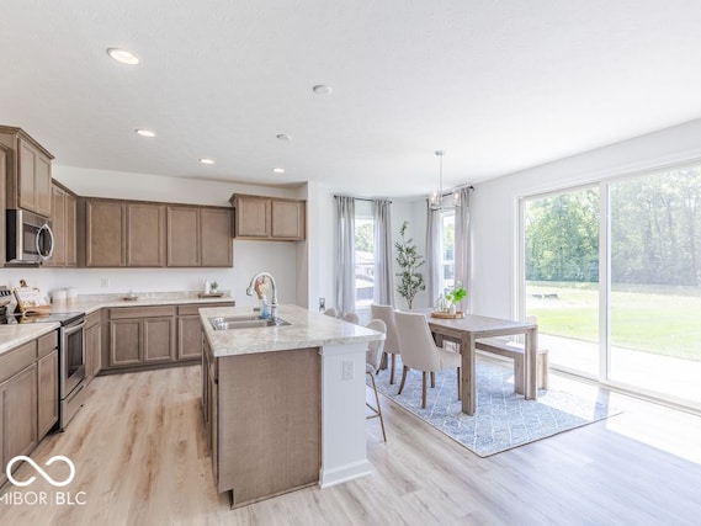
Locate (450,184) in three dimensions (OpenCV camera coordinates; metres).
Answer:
(1.56, -1.23, 5.59)

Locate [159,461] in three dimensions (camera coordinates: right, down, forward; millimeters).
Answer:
(-1284, 1338, 2502)

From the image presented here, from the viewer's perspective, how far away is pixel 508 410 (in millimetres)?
3209

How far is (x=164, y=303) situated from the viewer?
4713 mm

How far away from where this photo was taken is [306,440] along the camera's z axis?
86.0 inches

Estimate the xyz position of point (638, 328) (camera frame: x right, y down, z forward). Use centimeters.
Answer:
(297, 67, 361)

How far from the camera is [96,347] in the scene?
4174 mm

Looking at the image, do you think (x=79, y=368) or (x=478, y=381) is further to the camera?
(x=478, y=381)

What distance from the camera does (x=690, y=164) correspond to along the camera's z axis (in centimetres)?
319

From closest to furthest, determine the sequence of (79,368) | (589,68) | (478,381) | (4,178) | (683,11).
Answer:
(683,11) → (589,68) → (4,178) → (79,368) → (478,381)

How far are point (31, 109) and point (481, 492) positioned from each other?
170 inches

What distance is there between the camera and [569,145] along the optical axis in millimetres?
3776

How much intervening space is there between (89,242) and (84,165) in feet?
3.17

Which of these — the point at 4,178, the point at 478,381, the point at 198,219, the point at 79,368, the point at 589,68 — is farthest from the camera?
the point at 198,219

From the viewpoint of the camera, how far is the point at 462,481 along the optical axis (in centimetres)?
220

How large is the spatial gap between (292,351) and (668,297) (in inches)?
142

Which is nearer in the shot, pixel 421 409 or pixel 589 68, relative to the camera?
pixel 589 68

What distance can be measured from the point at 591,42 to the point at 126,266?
526 centimetres

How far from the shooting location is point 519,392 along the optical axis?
3611 millimetres

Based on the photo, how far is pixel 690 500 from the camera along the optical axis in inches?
77.1

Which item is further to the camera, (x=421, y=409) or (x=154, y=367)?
(x=154, y=367)

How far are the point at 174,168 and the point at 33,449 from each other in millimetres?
3363

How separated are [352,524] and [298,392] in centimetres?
72
